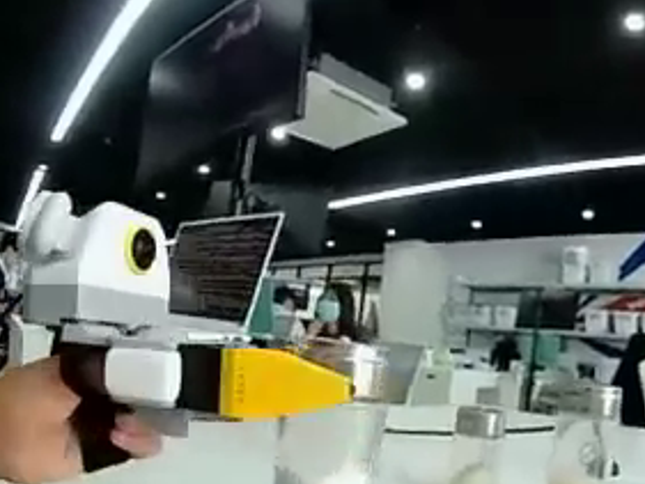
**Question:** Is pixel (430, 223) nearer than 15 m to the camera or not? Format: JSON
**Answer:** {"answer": true}

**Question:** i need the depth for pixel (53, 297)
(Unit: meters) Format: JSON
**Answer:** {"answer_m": 0.207}

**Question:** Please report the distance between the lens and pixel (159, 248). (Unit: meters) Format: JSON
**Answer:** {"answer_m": 0.257}

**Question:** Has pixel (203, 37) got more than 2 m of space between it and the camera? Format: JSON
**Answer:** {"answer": false}

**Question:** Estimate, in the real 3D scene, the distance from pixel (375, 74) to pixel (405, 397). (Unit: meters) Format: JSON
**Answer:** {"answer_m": 2.474}

